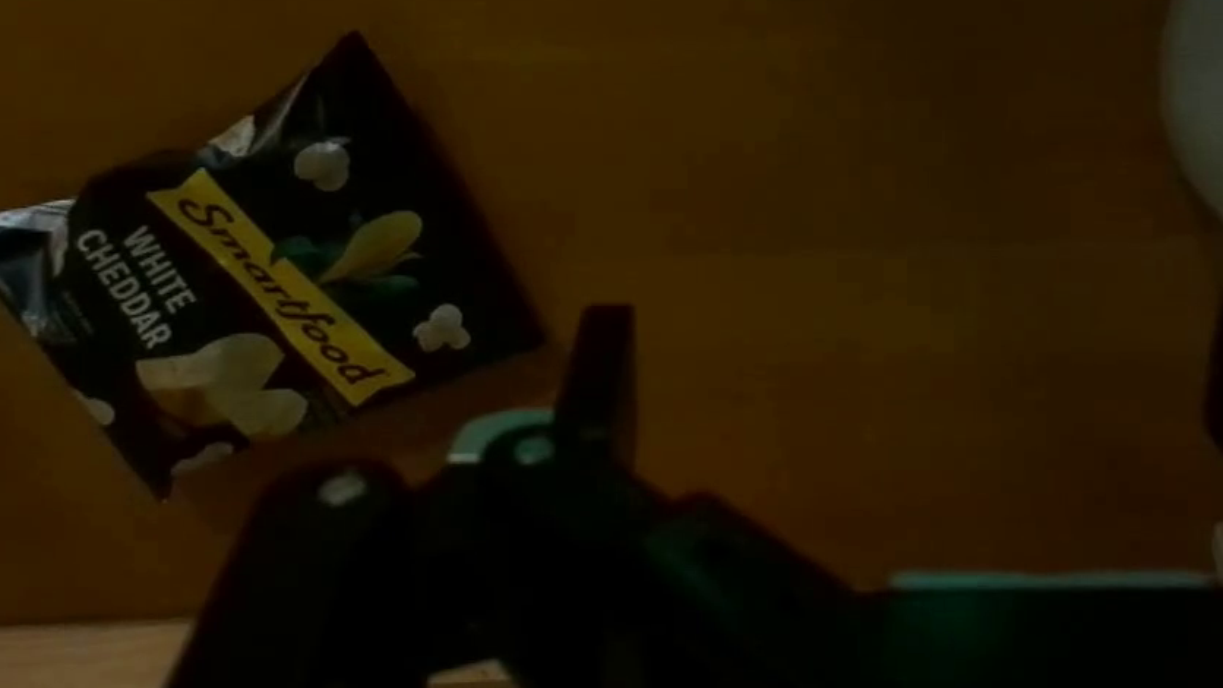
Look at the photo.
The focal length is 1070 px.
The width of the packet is one hundred forty-five millimetres.
